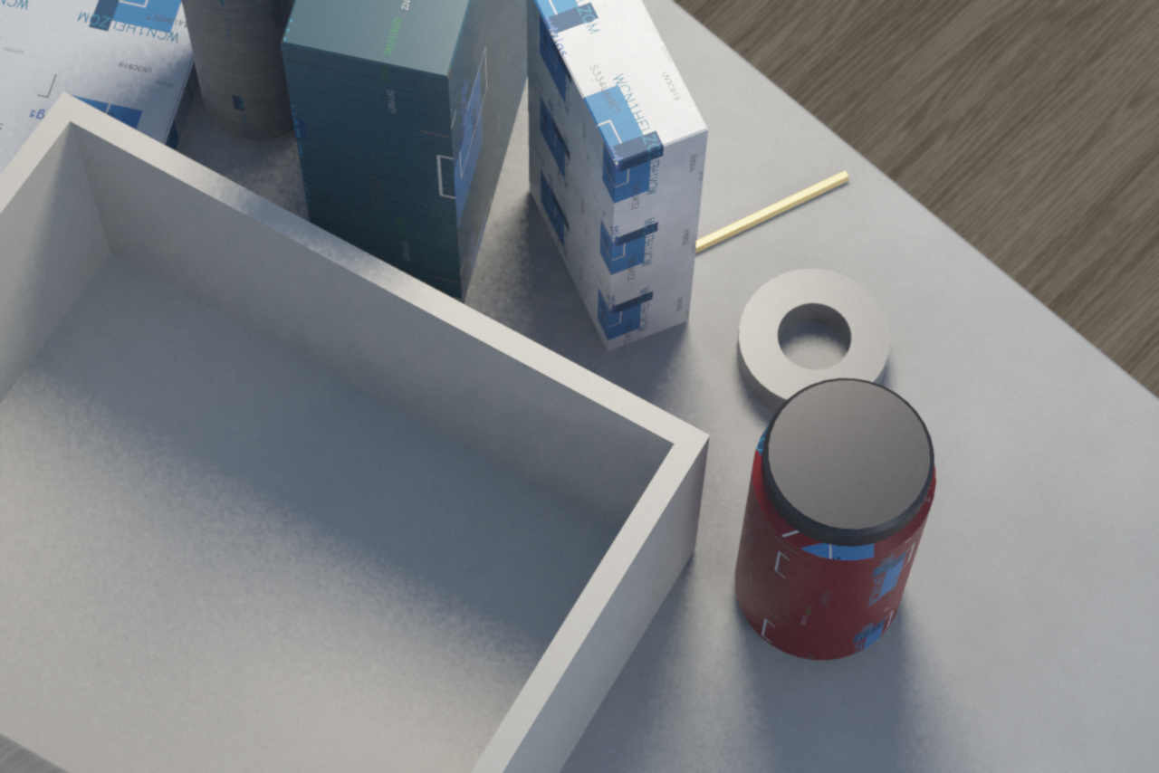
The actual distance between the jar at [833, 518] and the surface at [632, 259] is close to 16.6cm.
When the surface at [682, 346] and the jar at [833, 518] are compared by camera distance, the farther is the surface at [682, 346].
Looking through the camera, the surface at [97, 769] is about 117.0cm away.
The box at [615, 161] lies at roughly 109.9cm from the camera.
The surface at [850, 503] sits 107.2cm from the camera.
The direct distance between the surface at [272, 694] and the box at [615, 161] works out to 26.8cm.
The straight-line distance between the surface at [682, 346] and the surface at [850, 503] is 20.1cm.
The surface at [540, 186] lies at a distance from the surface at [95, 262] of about 19.7cm.
